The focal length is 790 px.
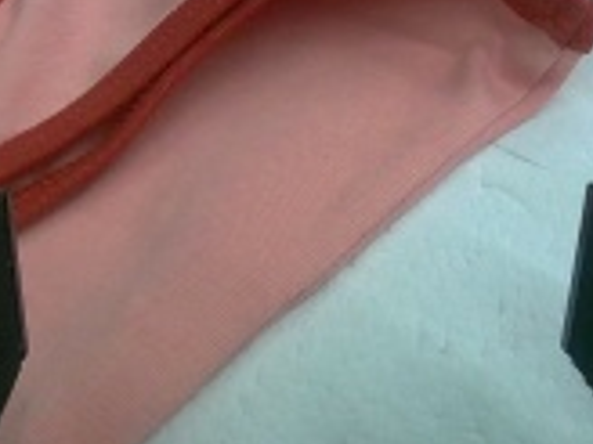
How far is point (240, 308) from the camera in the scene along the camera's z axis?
0.433ft

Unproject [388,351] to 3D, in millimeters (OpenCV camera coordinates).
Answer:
(14, 21, 128)

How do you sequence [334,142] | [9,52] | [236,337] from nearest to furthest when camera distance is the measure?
[236,337] → [334,142] → [9,52]

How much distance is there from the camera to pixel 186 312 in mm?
130

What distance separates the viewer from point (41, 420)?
0.385 feet

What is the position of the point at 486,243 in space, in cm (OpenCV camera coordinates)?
(3.3, 0.4, 14.1)

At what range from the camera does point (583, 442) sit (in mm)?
118

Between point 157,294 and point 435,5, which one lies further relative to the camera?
point 435,5

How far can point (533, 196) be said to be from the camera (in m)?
0.148

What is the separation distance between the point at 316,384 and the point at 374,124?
5.8 centimetres

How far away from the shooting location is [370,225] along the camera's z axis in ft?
0.472

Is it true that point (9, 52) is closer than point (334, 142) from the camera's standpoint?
No

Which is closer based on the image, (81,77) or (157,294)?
(157,294)

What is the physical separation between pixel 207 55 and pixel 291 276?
0.061 metres

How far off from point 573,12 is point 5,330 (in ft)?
0.424

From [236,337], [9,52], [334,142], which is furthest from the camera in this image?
[9,52]

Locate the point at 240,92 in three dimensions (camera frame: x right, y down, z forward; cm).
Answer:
(-1.2, -2.7, 16.6)

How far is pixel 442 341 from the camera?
129mm

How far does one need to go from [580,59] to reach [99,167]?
4.00 inches

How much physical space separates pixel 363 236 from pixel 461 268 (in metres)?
0.018

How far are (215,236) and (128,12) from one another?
0.235 feet

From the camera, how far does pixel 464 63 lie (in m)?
0.169

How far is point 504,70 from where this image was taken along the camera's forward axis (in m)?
0.168
